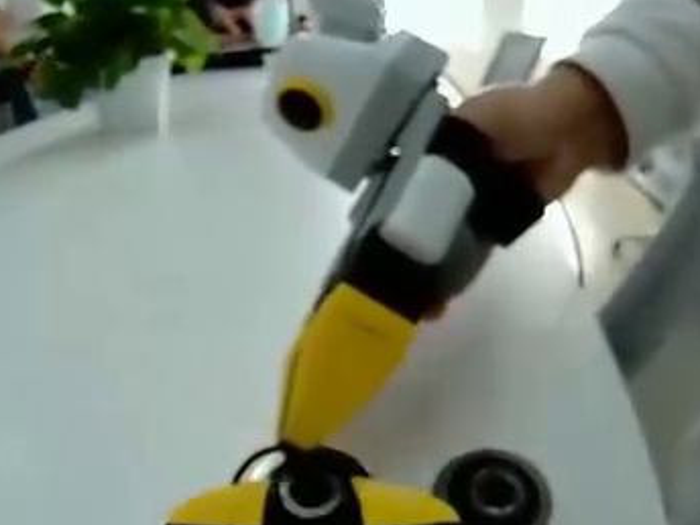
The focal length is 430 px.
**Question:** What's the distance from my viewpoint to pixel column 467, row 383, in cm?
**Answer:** about 18.6 centimetres

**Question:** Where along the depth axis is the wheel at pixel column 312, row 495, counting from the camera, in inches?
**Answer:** about 4.7 inches

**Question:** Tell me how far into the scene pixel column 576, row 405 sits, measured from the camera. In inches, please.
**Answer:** about 6.8 inches

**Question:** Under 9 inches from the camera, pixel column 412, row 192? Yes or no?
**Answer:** yes

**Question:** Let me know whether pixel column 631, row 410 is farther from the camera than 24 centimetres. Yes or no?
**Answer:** no

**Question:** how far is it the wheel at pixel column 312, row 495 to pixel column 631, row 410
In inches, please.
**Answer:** about 6.1 inches

